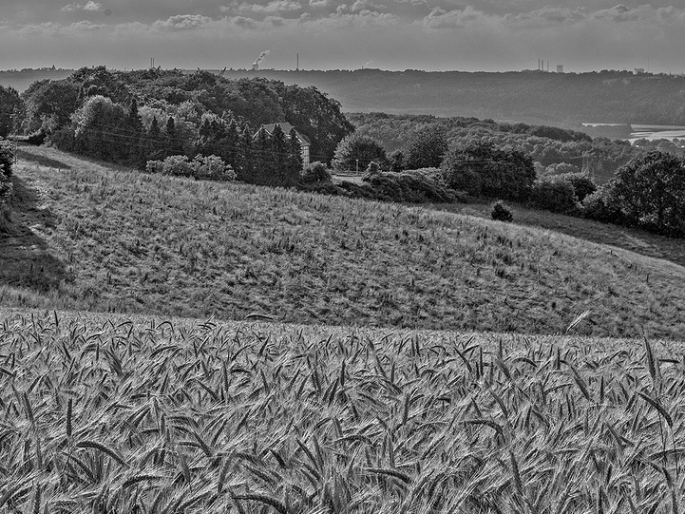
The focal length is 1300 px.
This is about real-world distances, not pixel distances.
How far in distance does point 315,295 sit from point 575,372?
67578mm

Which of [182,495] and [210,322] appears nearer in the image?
[182,495]

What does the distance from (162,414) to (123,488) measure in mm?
973

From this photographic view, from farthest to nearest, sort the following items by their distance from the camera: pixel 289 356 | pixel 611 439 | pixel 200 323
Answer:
pixel 200 323
pixel 289 356
pixel 611 439

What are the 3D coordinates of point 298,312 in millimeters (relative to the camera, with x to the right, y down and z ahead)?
(-2380, 2956, 70230)

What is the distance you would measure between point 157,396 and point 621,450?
75.4 inches

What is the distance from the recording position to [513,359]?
7570 mm

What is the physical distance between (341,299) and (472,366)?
2625 inches

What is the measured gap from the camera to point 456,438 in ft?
16.3

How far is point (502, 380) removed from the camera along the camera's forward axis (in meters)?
6.57

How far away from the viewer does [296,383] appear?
6.17 meters

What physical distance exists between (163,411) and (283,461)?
85cm

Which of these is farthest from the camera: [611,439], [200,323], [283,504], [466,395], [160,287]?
[160,287]

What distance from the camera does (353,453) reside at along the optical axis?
15.4 feet

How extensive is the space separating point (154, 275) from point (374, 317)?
1306 cm

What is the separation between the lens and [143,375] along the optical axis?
20.2 feet

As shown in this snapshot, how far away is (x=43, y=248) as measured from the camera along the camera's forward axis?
7626cm

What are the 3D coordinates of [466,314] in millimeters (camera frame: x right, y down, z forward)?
(6904, 3247, 74174)

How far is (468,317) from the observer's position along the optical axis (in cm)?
7406

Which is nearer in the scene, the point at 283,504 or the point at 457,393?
the point at 283,504

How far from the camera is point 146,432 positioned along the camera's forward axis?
493 cm

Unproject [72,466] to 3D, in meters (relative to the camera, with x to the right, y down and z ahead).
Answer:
(-0.92, 0.71, 4.41)

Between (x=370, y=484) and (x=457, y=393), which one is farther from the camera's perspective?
(x=457, y=393)
